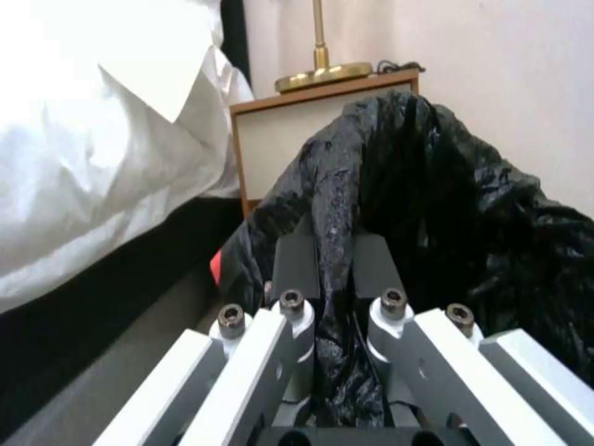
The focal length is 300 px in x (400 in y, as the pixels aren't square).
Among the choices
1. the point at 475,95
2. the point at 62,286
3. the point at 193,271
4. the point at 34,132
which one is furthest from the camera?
the point at 475,95

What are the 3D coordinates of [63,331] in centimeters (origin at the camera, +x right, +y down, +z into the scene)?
(-30.5, 10.2, 39.1)

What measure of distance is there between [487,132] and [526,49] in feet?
0.536

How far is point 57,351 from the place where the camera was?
38.7 centimetres

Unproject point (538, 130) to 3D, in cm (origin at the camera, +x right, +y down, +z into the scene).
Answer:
(62.6, -18.8, 78.0)

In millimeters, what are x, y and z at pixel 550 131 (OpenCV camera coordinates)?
(652, -184, 772)

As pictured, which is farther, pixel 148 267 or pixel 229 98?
pixel 229 98

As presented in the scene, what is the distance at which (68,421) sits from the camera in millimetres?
410

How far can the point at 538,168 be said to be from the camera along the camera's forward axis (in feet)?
2.625

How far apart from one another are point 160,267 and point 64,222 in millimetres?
222

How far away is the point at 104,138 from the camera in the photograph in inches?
15.62

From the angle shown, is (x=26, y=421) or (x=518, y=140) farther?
(x=518, y=140)

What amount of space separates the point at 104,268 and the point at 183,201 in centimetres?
15.4

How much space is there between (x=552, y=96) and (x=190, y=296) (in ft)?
3.188

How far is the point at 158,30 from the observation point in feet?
1.392

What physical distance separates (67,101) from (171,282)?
1.016 feet

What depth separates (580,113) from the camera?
746 mm

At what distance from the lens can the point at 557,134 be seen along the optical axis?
2.525ft

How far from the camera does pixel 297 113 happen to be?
621 mm

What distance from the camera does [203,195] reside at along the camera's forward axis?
63.8 centimetres

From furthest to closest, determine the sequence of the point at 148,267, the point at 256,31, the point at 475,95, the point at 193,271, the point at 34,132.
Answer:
1. the point at 256,31
2. the point at 475,95
3. the point at 193,271
4. the point at 148,267
5. the point at 34,132

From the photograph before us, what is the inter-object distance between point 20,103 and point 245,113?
390mm

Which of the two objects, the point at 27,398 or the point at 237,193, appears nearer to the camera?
the point at 27,398
